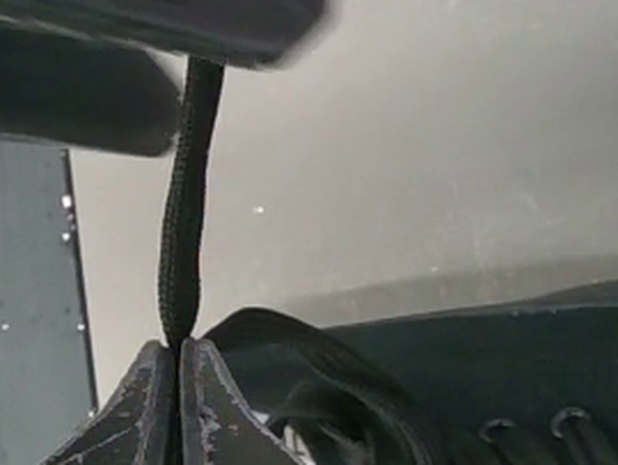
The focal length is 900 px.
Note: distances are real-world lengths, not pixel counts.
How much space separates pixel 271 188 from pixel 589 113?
113 millimetres

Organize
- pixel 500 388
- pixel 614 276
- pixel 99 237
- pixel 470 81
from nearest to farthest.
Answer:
pixel 500 388 → pixel 614 276 → pixel 470 81 → pixel 99 237

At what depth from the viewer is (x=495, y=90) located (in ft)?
0.89

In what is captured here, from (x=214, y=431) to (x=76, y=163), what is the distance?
0.988 feet

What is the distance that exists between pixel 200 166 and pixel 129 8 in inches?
1.81

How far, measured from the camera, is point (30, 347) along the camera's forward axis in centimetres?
39.9

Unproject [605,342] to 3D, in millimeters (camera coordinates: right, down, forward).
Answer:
(69, 26, 221)

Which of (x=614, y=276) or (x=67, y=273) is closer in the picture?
(x=614, y=276)

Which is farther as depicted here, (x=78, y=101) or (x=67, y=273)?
(x=67, y=273)

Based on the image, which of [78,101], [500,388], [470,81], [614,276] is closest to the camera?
[78,101]

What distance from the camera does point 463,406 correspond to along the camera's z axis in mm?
227

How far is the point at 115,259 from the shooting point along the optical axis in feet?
1.22

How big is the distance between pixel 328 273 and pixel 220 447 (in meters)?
0.21

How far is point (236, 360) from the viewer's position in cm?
27.4

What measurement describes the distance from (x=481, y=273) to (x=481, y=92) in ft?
0.18

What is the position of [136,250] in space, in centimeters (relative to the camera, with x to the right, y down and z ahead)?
(-7.1, 0.8, 36.3)

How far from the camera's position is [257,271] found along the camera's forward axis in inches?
12.80

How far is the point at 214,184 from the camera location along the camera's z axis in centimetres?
33.8

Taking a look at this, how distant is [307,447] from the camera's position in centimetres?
22.5

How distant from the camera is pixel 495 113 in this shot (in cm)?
27.2

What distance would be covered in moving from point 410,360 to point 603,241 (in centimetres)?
6.2

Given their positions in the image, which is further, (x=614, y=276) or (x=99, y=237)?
(x=99, y=237)

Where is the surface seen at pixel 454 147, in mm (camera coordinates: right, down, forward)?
(43, -26, 280)
